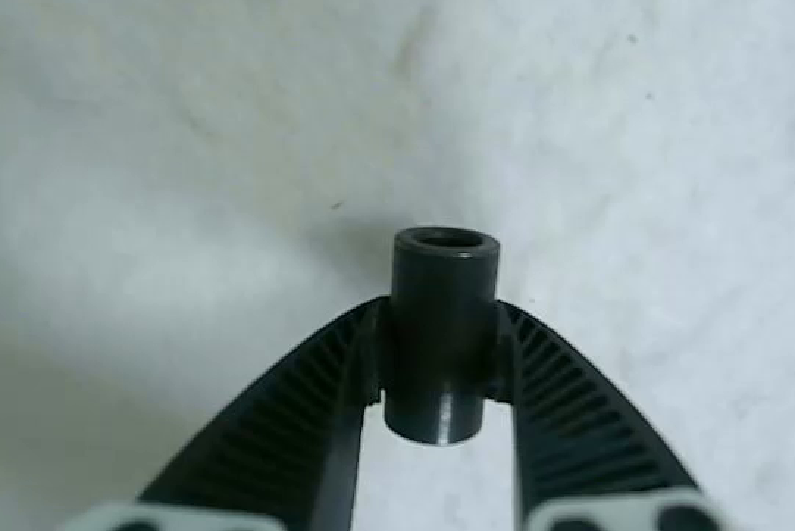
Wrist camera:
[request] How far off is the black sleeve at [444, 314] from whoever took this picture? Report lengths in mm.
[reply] About 117 mm from the camera.
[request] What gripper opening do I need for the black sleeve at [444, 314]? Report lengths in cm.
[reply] Around 2.2 cm across.
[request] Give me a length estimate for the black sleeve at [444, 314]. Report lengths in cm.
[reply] Looks like 4.1 cm.
